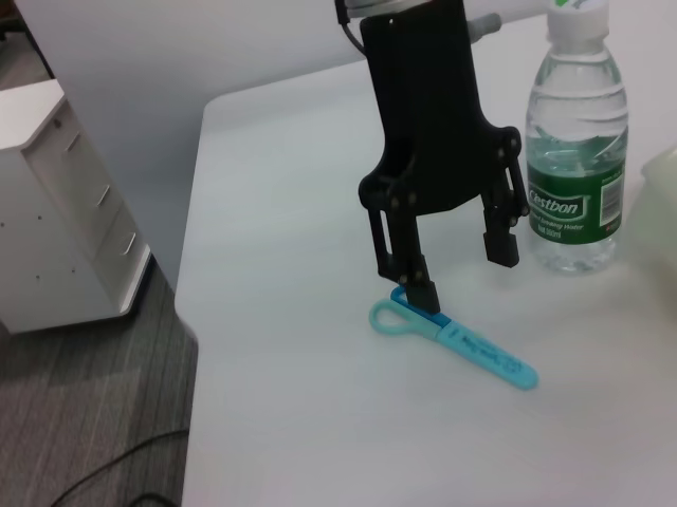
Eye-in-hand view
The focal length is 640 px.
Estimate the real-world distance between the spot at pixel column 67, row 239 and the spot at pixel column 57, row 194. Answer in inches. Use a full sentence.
The real-world distance between the spot at pixel column 67, row 239 and the spot at pixel column 57, row 194 is approximately 4.2 in.
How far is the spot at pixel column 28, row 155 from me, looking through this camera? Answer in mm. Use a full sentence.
Along the camera's viewing axis, the spot at pixel column 28, row 155 is 1427 mm out.
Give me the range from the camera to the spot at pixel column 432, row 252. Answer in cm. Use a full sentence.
In this image, the depth of the spot at pixel column 432, row 252 is roughly 48.7 cm.
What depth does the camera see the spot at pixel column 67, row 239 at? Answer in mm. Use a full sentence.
Looking through the camera, the spot at pixel column 67, row 239 is about 1545 mm away.
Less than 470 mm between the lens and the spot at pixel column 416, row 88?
Yes
